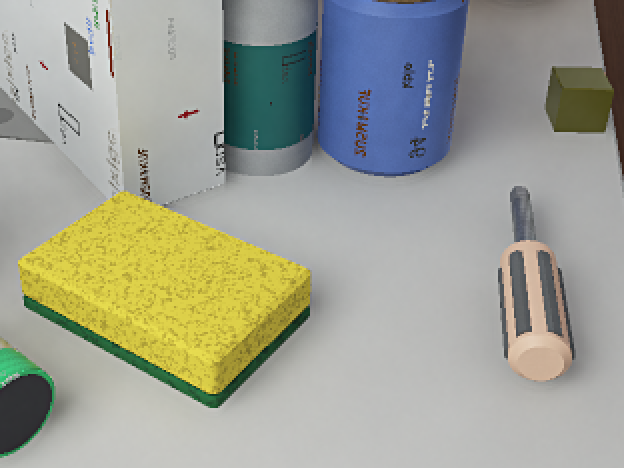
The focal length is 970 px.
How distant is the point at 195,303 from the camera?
0.362 m

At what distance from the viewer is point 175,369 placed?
352 millimetres

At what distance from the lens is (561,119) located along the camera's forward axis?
0.521 m

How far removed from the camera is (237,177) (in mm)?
479

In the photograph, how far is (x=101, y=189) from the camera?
458mm

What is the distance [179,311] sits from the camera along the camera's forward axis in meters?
0.357
